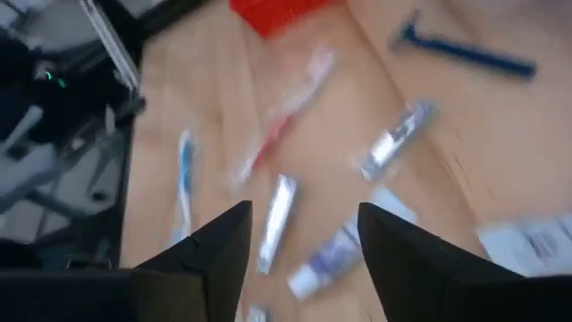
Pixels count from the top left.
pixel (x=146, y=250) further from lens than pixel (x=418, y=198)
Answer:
yes
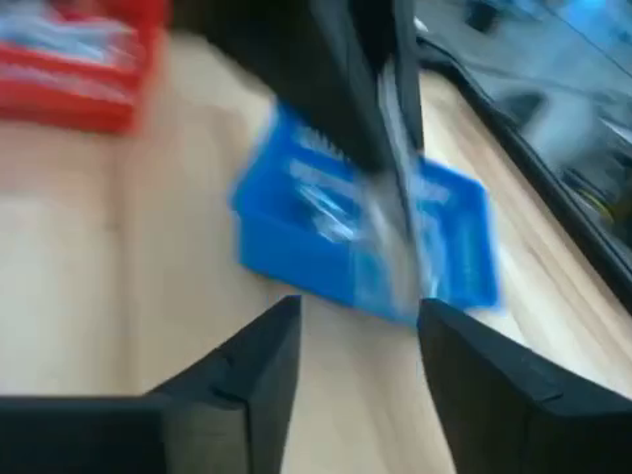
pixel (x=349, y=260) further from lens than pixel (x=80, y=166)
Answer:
no
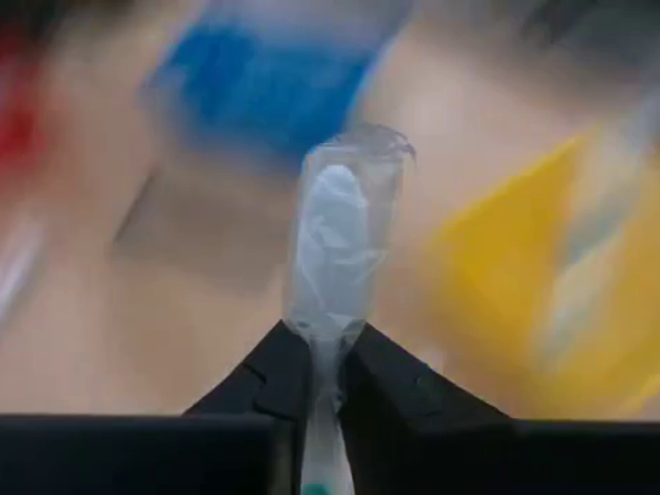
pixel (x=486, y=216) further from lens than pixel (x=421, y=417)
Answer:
yes
